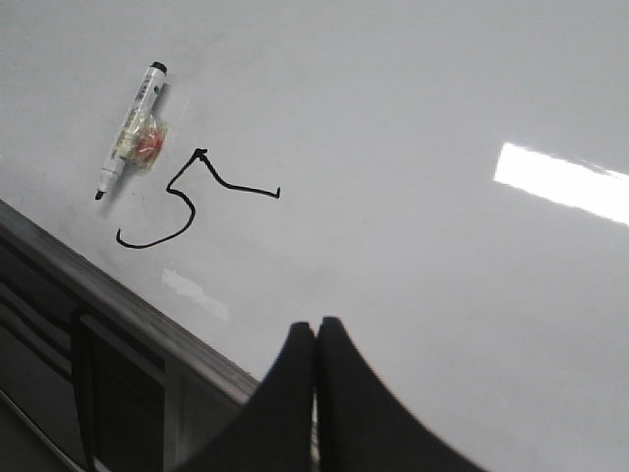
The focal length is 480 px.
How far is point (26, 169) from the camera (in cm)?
46.0
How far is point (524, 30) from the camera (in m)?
0.34
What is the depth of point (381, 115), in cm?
36.0
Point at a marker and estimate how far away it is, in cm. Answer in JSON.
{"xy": [151, 86], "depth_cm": 42.8}
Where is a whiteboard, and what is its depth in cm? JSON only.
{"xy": [477, 289], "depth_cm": 29.9}
